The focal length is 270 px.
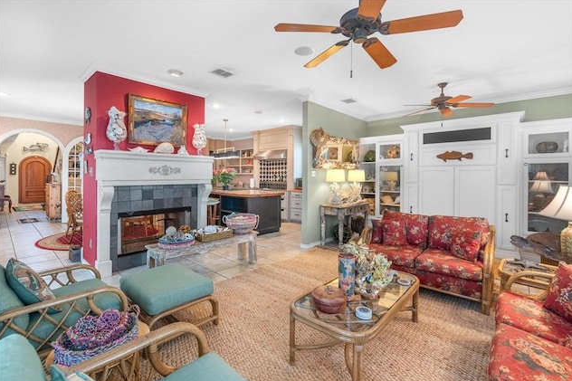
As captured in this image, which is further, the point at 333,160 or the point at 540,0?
the point at 333,160

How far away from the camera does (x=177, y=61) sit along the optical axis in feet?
11.1

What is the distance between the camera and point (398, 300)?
6.63 ft

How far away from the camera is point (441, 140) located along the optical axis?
4932mm

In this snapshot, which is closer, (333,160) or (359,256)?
(359,256)

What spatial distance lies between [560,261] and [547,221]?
2.59m

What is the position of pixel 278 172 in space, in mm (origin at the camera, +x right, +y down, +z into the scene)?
(-232, -549, 8338)

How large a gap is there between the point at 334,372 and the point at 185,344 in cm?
114

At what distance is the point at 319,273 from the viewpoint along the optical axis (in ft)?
12.0

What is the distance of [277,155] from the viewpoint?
7769mm

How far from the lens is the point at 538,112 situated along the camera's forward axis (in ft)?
14.8

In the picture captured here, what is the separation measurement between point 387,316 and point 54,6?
3.58 meters

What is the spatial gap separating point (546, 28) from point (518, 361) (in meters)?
3.00

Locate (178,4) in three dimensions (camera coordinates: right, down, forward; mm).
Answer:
(-889, -1539, 2283)

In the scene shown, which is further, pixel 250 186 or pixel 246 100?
pixel 250 186

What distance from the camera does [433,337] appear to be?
2230 mm

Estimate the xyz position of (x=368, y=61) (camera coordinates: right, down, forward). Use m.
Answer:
(1.01, -1.57, 3.36)

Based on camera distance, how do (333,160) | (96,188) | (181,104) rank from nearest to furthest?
1. (96,188)
2. (181,104)
3. (333,160)

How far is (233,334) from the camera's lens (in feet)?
7.43

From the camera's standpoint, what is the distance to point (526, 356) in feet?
4.53

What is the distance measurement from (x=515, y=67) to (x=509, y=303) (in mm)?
3130

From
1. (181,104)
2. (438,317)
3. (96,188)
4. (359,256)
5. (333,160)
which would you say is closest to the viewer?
(359,256)

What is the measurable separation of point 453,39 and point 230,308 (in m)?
3.54
